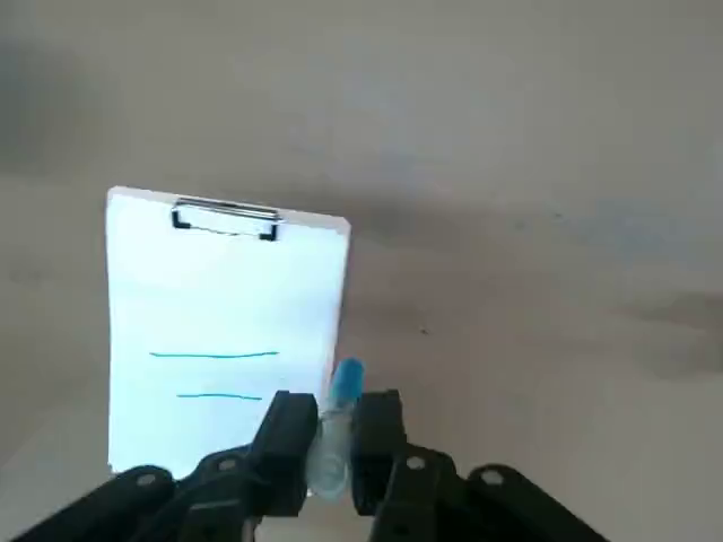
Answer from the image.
What's the z-distance of the spot at pixel (543, 425) from the camera?
The camera is 45.0 cm from the spot at pixel (543, 425).
the depth at the spot at pixel (104, 23)?
Roughly 35.8 cm from the viewpoint.
Given 100 cm, is the spot at pixel (681, 361) nearer the camera than that? Return a boolean.
True
The spot at pixel (310, 79) is less than 50 cm from camera, true? Return a boolean.
True
